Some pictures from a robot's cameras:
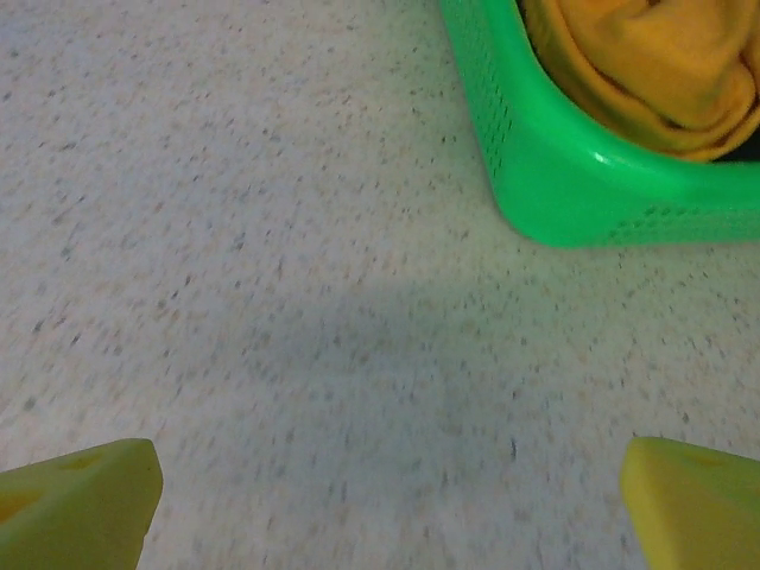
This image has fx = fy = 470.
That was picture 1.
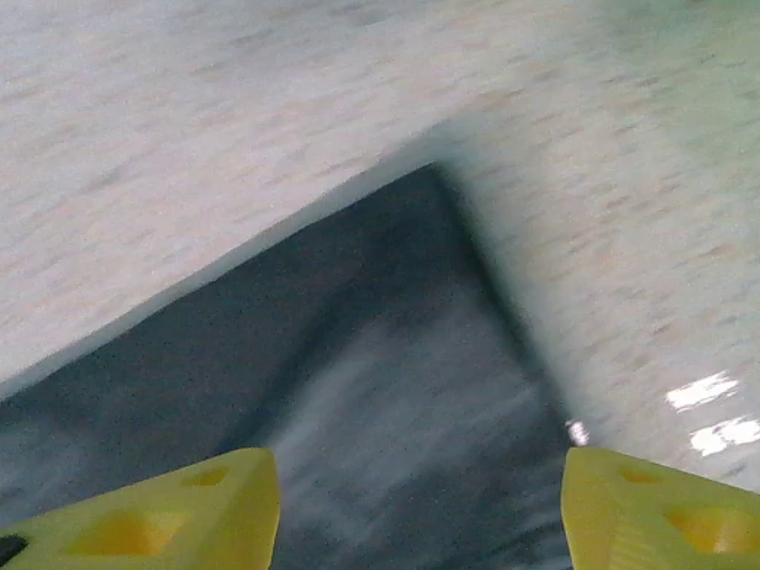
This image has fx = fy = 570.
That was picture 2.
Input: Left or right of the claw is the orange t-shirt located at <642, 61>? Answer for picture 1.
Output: right
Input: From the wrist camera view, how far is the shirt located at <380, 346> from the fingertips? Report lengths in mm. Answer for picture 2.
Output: 95
